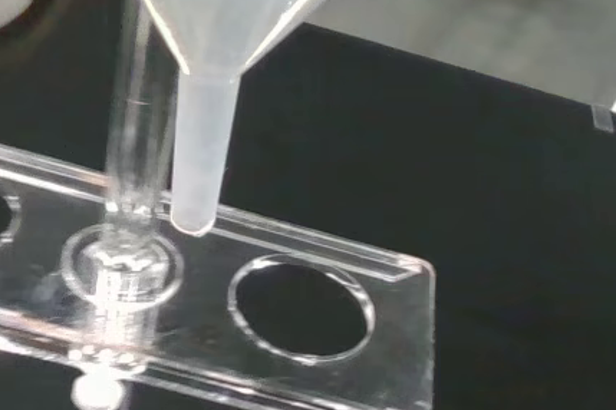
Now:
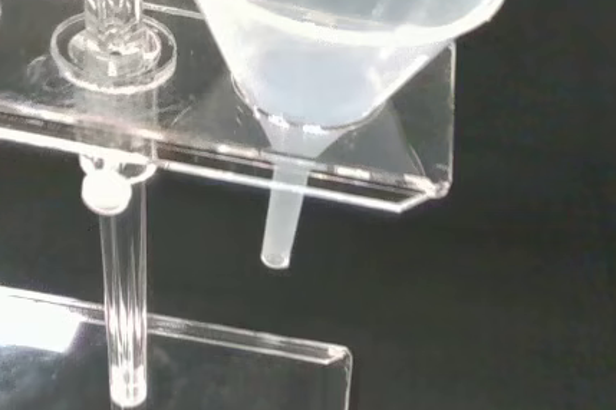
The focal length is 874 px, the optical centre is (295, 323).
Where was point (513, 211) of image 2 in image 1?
[467, 379]
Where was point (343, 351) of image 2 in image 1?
out of view
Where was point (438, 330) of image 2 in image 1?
out of view
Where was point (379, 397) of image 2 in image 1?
out of view
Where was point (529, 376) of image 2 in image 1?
out of view
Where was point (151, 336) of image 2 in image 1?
out of view
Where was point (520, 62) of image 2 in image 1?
[478, 230]
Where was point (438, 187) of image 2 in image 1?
out of view
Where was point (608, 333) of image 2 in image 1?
out of view
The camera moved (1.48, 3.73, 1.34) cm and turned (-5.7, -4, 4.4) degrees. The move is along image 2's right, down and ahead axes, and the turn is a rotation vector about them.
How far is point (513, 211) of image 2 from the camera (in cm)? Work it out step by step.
Same point in image 1: (467, 379)
Lens distortion: small
Corrected for the turn = (467, 379) rotated by (5.7, 4, -4.4) degrees = (532, 276)
Shift in y = 276 - 211 = 65 px
Pixels from centre = 276 - 323 = -47 px
Depth = (focal length * move down - pixels from centre * move ahead) / shift = (874 * 3.73 - (-47) * 1.34) / 65 = (3260.02 - (-62.98)) / 65 = 3323 / 65 = 51.1 cm
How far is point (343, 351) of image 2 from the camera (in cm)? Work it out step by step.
Same point in image 1: out of view, so can't triangulate
Depth: about 43.0 cm
